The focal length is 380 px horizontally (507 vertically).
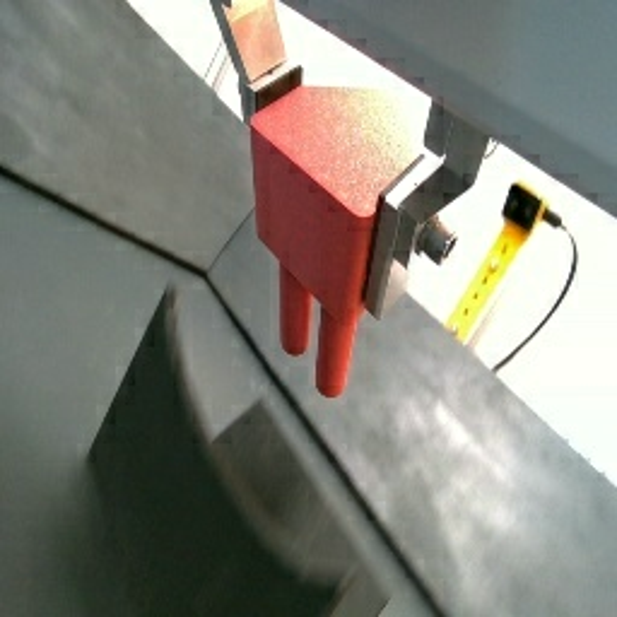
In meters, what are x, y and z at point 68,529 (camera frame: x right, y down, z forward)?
(-0.093, 0.065, 0.149)

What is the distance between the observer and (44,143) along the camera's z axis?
348mm

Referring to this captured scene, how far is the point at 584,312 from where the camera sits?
0.467 metres

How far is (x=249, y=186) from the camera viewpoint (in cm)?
58.5

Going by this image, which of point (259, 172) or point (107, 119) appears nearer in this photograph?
point (259, 172)

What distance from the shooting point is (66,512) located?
0.153 m

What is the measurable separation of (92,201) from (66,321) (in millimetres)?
176

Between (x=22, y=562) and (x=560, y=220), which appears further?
(x=560, y=220)

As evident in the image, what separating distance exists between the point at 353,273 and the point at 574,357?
1.550ft

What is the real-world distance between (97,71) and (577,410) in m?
0.616

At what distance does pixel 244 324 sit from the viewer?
0.453m

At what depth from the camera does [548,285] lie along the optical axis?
50.0 cm

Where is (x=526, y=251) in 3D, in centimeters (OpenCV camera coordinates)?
(31.4, -6.2, 52.1)

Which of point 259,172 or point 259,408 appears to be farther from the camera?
point 259,408

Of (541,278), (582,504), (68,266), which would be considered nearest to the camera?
(68,266)

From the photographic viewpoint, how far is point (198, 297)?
0.446 m

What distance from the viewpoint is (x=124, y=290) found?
12.99 inches

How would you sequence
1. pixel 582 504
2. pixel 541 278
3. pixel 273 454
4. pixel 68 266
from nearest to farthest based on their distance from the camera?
pixel 273 454, pixel 68 266, pixel 582 504, pixel 541 278

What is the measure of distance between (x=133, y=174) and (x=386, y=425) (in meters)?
0.342

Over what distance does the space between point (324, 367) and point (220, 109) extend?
0.450 meters

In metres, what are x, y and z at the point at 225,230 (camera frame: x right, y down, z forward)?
(-0.108, -0.086, 0.539)

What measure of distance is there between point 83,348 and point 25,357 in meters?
0.039

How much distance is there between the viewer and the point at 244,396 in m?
0.342
